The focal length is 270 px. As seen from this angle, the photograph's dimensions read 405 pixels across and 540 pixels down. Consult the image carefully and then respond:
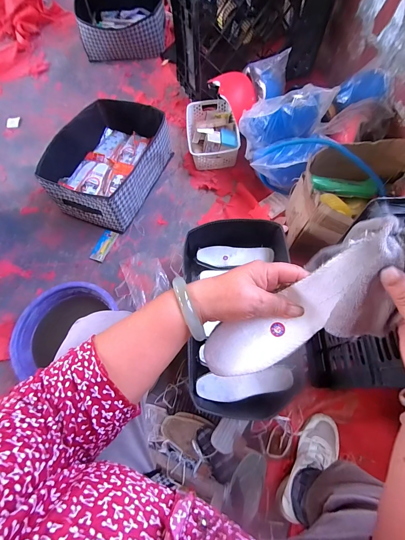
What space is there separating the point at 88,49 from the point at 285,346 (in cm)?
170.3

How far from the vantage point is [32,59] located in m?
1.47

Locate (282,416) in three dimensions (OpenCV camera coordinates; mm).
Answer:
(212, 389, 720)

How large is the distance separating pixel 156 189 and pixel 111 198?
10.40 inches

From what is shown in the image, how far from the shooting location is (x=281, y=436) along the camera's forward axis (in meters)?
0.70

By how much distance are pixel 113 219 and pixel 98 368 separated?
0.72 metres

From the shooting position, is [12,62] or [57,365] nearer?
[57,365]

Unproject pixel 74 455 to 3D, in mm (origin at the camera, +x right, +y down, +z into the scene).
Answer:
(-129, 186, 273)

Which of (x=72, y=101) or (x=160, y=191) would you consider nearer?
(x=160, y=191)

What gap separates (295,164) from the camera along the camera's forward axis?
2.874 feet

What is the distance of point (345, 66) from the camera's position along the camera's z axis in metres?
1.14

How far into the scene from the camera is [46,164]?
0.91 metres

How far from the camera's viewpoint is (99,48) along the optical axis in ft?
4.45

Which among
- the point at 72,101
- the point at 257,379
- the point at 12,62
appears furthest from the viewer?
the point at 12,62

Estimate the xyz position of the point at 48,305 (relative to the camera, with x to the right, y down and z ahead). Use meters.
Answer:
(-0.456, 0.104, 0.806)

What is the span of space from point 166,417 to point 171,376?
0.10 m

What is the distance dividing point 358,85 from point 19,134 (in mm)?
1417

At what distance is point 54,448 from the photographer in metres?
0.25

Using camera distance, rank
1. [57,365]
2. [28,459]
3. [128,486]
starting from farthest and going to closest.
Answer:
[57,365]
[128,486]
[28,459]

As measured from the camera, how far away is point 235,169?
3.544ft

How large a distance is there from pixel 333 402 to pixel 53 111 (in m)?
1.66

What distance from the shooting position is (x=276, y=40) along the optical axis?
1.11m

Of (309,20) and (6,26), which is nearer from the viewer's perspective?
(309,20)
